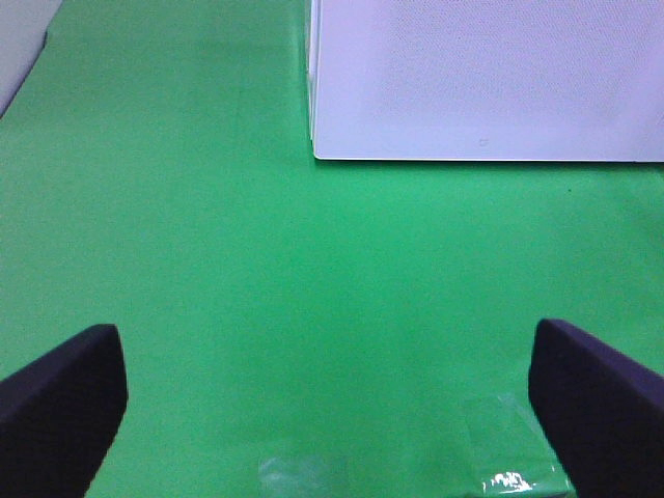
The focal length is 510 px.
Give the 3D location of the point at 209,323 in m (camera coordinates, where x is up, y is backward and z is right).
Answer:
(-0.079, -0.417, -0.098)

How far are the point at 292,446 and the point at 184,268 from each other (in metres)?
0.184

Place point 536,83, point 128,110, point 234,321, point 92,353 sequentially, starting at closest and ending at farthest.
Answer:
point 92,353, point 234,321, point 536,83, point 128,110

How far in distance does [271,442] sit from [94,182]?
0.325 m

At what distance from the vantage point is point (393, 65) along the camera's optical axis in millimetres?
463

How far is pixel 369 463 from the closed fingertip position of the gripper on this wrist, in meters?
0.263

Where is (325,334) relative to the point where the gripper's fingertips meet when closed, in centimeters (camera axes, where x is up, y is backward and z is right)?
(-5.6, -29.4, -0.4)

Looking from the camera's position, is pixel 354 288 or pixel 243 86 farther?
pixel 243 86

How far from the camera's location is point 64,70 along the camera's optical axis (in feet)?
2.171

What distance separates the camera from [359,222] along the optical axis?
0.500 meters

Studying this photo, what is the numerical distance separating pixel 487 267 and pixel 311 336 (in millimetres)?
175

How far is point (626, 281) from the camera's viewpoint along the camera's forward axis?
462mm

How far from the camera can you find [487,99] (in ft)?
1.621

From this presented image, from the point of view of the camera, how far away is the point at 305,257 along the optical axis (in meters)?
0.468

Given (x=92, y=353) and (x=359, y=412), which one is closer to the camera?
(x=92, y=353)

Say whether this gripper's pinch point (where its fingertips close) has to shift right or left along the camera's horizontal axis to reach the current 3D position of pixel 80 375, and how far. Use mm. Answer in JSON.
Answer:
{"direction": "left", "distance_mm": 48}

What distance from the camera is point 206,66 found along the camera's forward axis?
678 mm

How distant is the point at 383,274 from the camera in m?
0.459

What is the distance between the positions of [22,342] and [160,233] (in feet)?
0.460

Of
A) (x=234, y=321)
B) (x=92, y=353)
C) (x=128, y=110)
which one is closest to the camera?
(x=92, y=353)

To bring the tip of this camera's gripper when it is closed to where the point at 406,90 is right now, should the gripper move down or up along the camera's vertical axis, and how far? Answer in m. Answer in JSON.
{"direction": "up", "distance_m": 0.159}

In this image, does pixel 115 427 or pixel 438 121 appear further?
pixel 438 121

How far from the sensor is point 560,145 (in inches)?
21.32

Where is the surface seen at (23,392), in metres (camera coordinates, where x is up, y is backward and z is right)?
(-0.028, -0.086, -0.051)

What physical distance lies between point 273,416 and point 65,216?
0.284 m

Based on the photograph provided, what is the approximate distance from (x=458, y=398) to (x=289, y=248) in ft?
0.636

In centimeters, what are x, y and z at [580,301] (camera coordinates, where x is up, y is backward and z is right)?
(-6.5, -44.6, 21.6)
